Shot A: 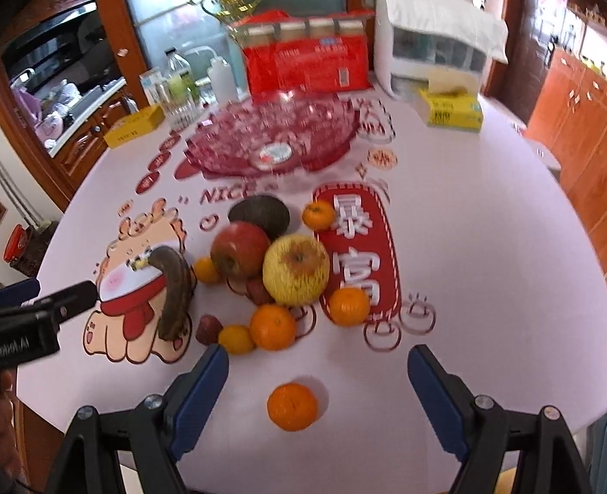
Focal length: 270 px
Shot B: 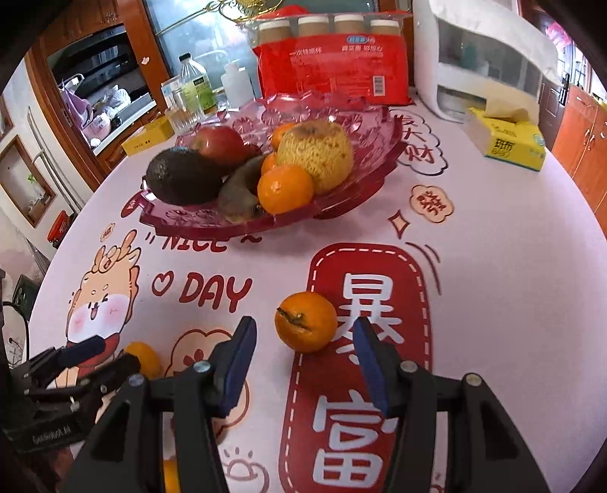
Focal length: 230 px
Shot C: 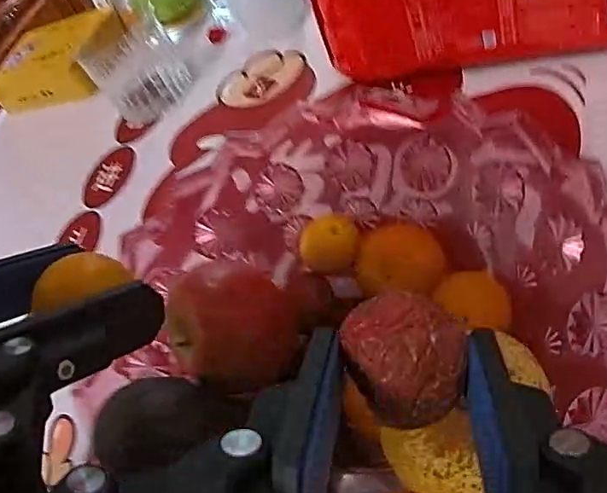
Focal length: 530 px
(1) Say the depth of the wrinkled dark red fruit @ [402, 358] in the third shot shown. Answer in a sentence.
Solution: It's 0.112 m away.
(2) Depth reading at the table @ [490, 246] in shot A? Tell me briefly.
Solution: 0.293 m.
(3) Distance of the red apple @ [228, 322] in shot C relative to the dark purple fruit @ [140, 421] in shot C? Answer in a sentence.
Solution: My estimate is 0.058 m.
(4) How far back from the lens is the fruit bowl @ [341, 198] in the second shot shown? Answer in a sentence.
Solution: I'd say 0.129 m.
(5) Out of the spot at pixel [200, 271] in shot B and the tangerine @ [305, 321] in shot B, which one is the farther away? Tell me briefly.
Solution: the spot at pixel [200, 271] in shot B
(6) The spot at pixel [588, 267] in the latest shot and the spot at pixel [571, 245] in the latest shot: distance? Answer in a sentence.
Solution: It comes to 0.014 m.
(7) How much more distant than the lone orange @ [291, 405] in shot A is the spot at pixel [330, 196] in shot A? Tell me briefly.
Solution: Close to 0.173 m.
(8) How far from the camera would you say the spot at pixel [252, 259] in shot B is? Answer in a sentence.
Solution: Its depth is about 0.200 m.
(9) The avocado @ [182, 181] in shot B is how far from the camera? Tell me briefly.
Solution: 0.171 m from the camera.
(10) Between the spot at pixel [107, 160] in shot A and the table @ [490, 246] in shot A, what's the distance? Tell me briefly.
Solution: About 0.871 m.
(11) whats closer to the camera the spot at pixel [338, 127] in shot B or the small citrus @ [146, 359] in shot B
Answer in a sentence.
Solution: The small citrus @ [146, 359] in shot B is in front.
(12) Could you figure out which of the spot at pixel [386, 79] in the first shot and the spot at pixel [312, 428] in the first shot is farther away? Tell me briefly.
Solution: Farther: the spot at pixel [386, 79] in the first shot
